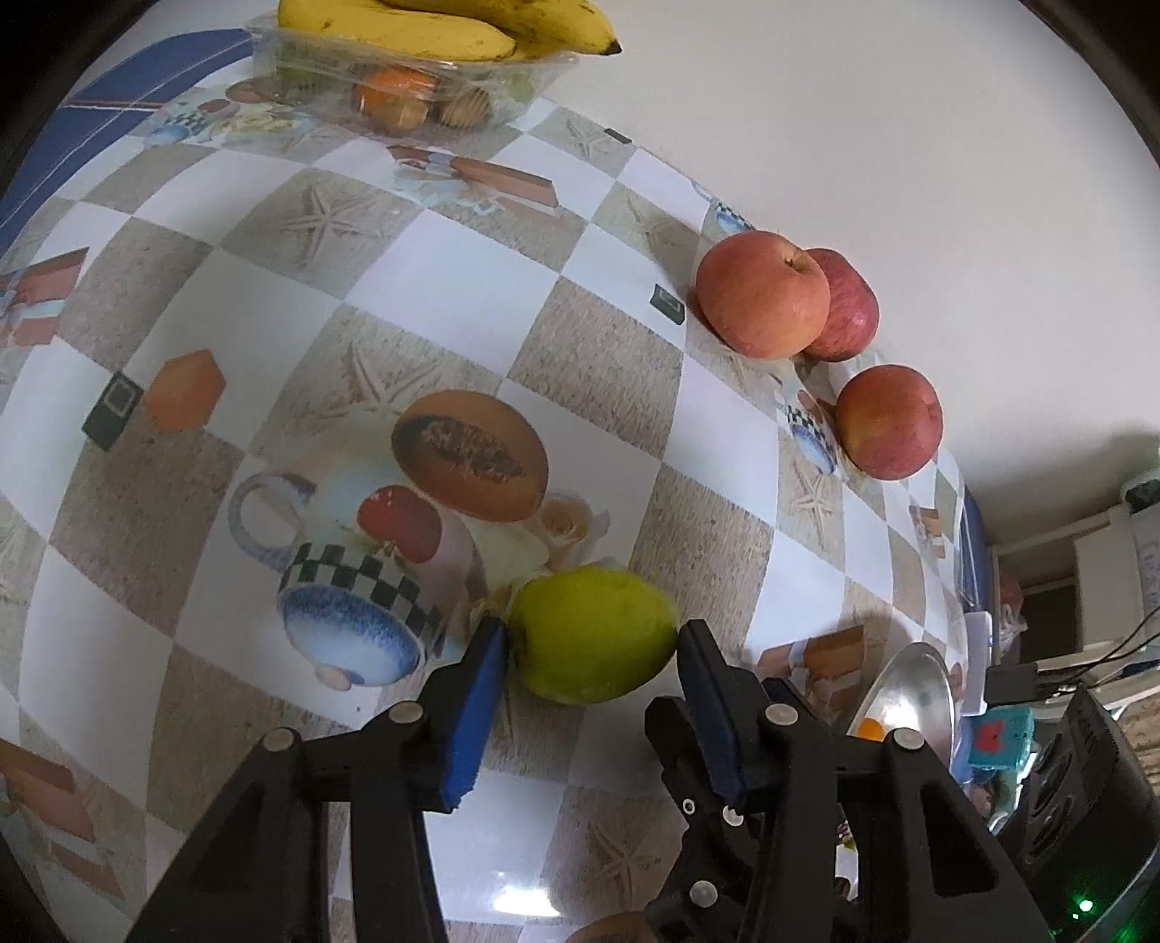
**Width of the green fruit seen at <594, 633> please.
A) 7.4 cm B) 1.6 cm C) 4.4 cm D) 2.7 cm**
C

**The green fruit seen at <594, 633> is how far from the camera?
A) 10.5 cm B) 7.0 cm C) 3.1 cm D) 4.7 cm**
A

